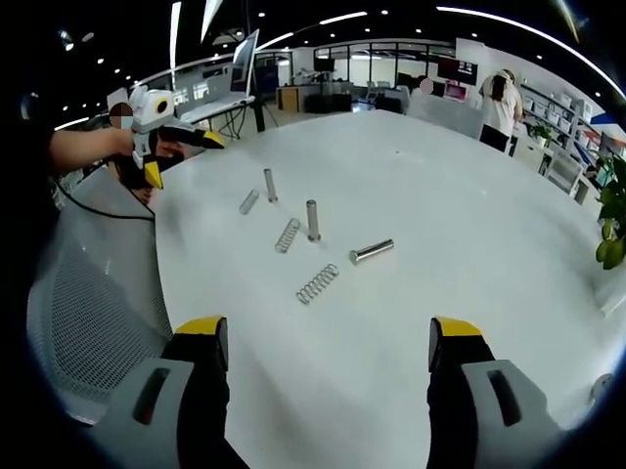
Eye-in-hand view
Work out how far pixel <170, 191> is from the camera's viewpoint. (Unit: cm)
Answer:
The distance between the lens and pixel <170, 191> is 41.0cm.
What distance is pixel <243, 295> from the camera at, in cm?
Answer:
The range from the camera to pixel <243, 295> is 20.9cm.
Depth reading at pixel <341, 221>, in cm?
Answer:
The depth of pixel <341, 221> is 29.8cm.
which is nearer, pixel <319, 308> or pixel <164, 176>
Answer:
Of pixel <319, 308> and pixel <164, 176>, the lower depth value goes to pixel <319, 308>.
